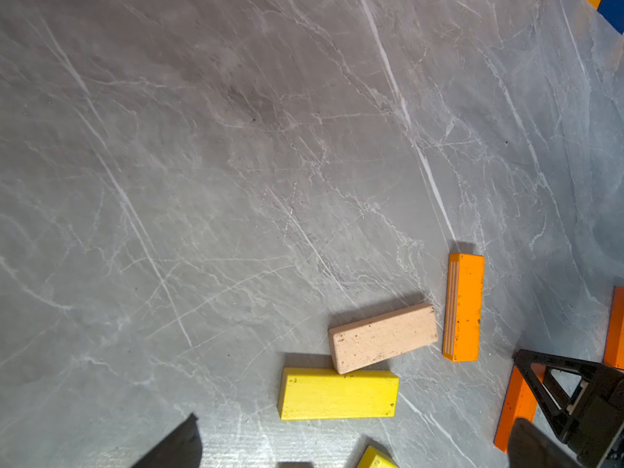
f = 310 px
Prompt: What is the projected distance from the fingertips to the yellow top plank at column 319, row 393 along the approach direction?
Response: Approx. 9.4 centimetres.

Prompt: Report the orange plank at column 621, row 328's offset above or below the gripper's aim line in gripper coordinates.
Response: It's 14.2 centimetres down in the gripper's frame.

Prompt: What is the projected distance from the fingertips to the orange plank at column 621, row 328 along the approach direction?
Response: Approx. 22.9 centimetres.

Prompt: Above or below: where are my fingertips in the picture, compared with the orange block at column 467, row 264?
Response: In the picture, the fingertips are below the orange block at column 467, row 264.

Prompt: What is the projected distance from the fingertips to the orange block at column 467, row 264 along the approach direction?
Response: Approx. 17.6 centimetres.

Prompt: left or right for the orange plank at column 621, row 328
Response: For the orange plank at column 621, row 328, it's right.

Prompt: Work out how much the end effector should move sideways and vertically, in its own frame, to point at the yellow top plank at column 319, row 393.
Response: It's 2.7 centimetres left and 8.9 centimetres down.

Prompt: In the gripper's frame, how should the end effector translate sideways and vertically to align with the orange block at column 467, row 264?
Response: You'd move 9.5 centimetres right and 3.6 centimetres down.

